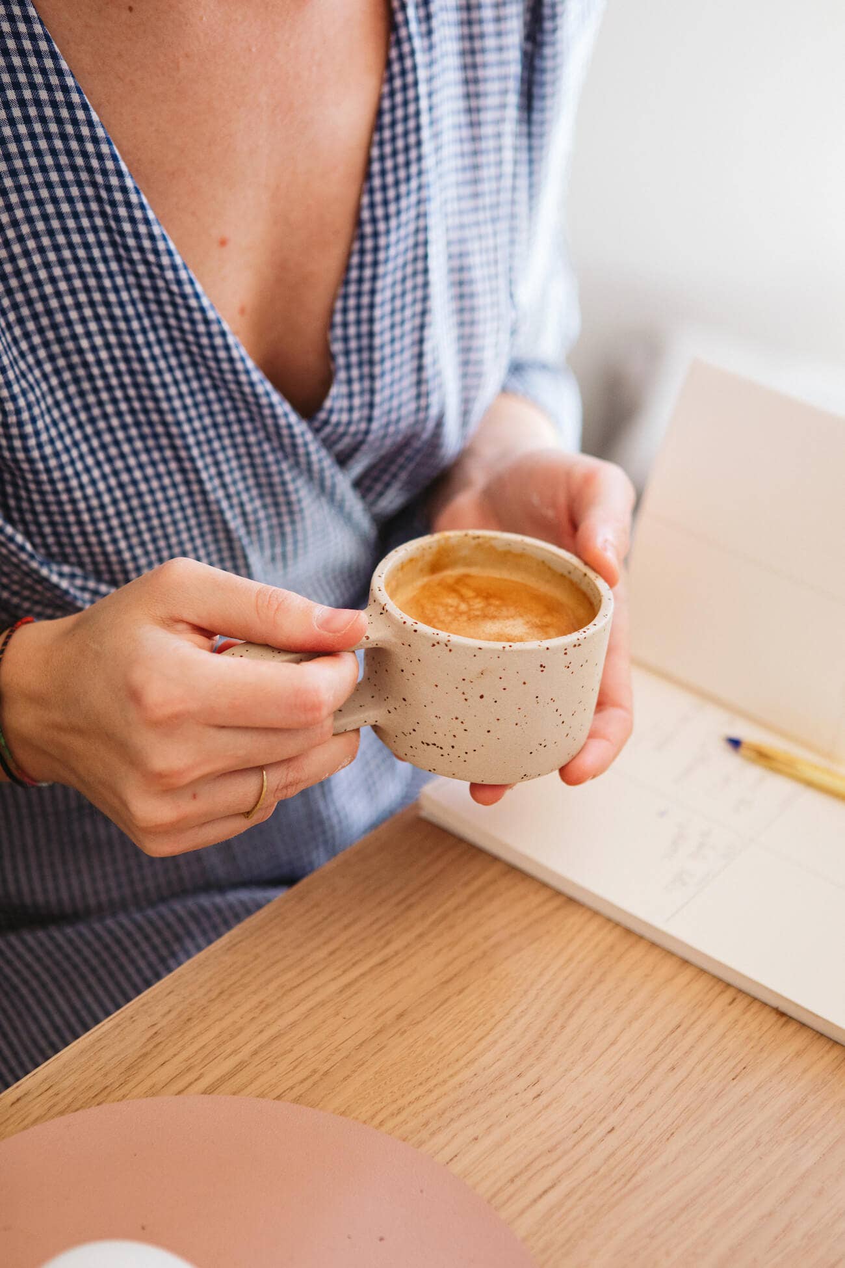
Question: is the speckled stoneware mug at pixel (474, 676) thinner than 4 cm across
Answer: Nope

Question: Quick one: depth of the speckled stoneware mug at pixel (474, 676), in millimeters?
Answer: Approximately 465 mm

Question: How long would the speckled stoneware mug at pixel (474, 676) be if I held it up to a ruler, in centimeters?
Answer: Approximately 12.3 cm

